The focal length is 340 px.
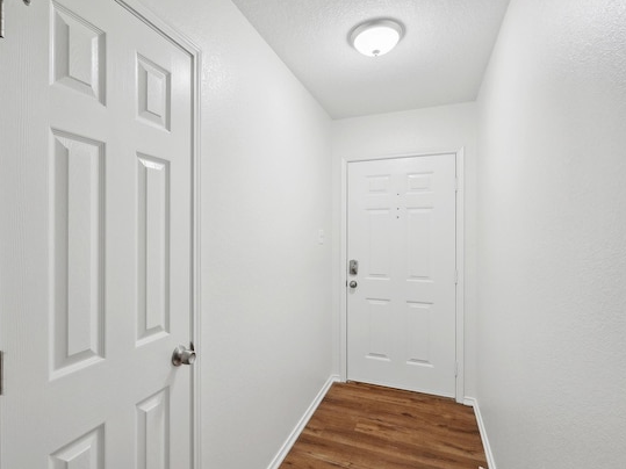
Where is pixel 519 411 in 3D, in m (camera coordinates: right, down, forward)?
(0.83, 0.71, 1.42)

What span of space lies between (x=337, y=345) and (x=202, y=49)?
2558 mm

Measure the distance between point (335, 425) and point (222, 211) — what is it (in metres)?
1.79

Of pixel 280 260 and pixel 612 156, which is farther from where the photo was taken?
pixel 280 260

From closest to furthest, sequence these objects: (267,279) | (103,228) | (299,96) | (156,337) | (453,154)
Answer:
(103,228), (156,337), (267,279), (299,96), (453,154)

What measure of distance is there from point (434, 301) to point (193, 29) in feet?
8.23

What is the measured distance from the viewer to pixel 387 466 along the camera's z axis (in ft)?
6.44

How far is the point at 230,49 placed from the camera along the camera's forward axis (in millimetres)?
1514

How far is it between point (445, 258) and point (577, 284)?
196cm

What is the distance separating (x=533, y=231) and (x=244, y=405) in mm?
1429

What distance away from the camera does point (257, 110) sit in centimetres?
176

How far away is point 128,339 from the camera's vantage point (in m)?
0.99

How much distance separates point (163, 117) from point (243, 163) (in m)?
0.53

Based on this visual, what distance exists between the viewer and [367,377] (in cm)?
302

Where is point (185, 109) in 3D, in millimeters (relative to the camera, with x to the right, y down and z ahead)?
(-461, -448, 1204)

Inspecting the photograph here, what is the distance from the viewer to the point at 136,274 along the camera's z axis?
1.02 m

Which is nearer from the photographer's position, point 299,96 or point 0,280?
point 0,280

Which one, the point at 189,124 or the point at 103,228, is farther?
the point at 189,124

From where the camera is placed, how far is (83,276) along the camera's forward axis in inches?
33.6

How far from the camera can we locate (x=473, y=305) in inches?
108

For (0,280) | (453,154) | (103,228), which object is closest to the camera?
(0,280)

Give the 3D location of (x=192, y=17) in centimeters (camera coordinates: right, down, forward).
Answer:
(-45, -81, 126)

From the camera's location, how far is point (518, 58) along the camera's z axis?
4.67ft
